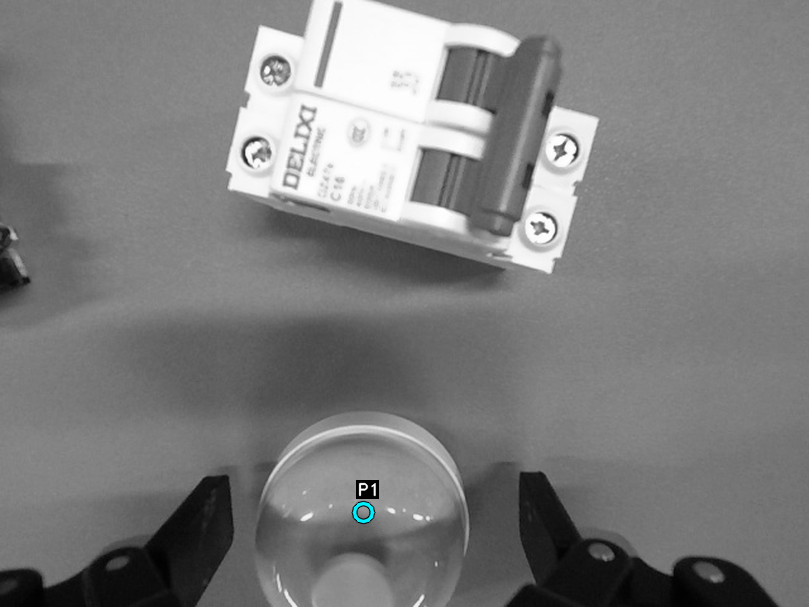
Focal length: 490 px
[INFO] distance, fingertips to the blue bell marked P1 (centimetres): 4.1
